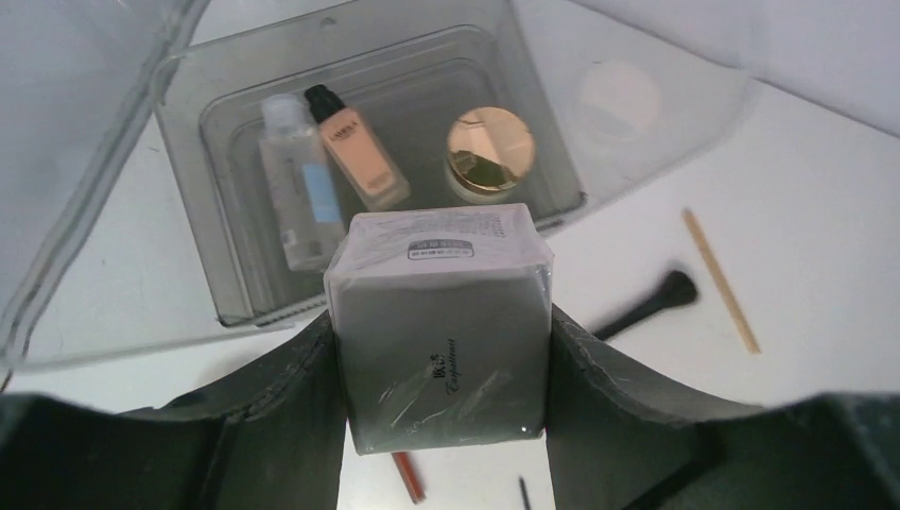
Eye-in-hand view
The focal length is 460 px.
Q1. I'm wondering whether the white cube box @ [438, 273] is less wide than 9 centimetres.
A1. yes

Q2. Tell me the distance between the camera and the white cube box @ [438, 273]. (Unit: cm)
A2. approximately 10.7 centimetres

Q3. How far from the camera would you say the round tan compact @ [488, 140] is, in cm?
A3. approximately 30.0 centimetres

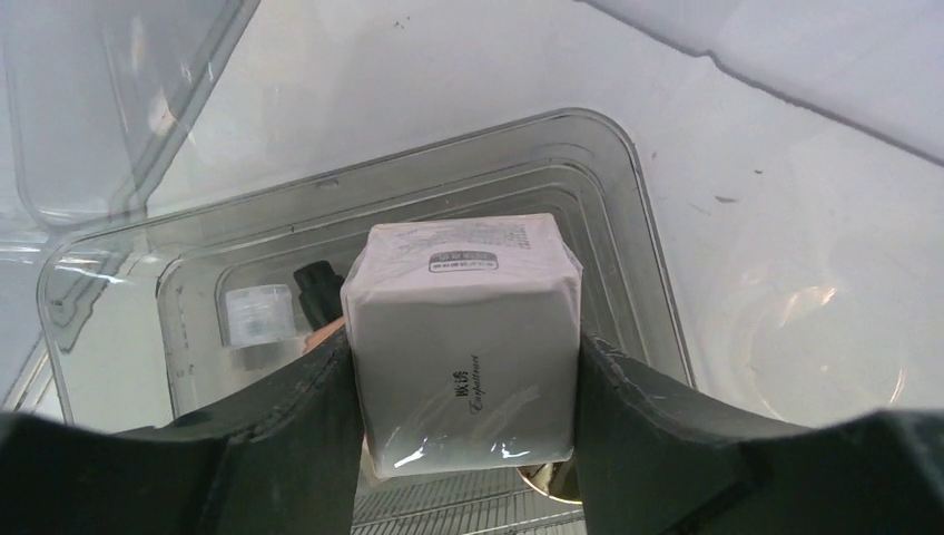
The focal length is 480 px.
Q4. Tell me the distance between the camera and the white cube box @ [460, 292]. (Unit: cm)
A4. approximately 11.2 centimetres

